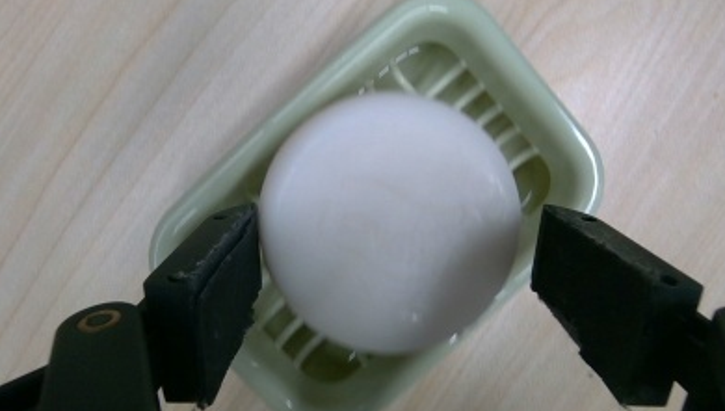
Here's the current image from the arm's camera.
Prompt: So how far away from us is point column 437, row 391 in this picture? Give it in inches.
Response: About 6.0in from the camera.

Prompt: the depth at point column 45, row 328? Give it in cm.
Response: The camera is 14.5cm from point column 45, row 328.

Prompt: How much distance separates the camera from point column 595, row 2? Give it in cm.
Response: Estimated at 14.4cm.

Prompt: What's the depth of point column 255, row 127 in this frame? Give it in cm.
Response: The depth is 14.1cm.

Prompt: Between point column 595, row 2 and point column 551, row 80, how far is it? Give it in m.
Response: Around 0.032m.

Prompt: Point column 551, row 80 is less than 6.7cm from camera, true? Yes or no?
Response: no

